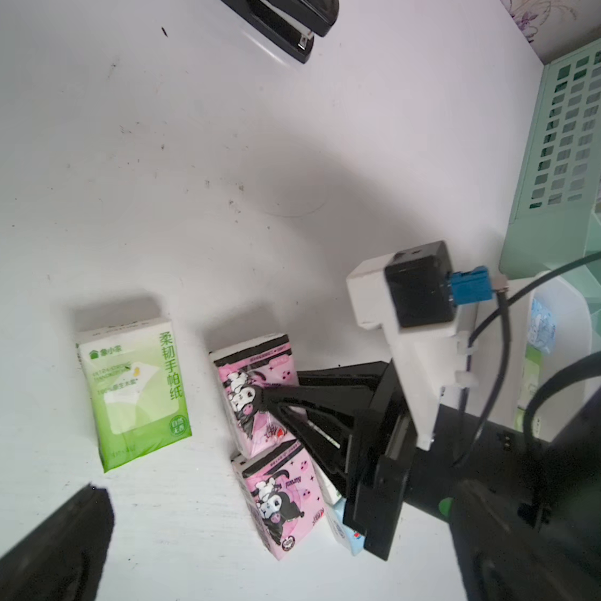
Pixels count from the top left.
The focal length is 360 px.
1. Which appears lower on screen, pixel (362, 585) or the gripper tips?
pixel (362, 585)
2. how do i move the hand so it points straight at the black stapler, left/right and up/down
0.5in to the left and 5.9in up
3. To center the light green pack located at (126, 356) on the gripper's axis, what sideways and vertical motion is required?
3.6in to the left and 1.4in down
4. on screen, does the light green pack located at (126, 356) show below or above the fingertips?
above
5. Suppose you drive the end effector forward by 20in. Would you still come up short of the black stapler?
no
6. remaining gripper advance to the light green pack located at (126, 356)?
4.4in
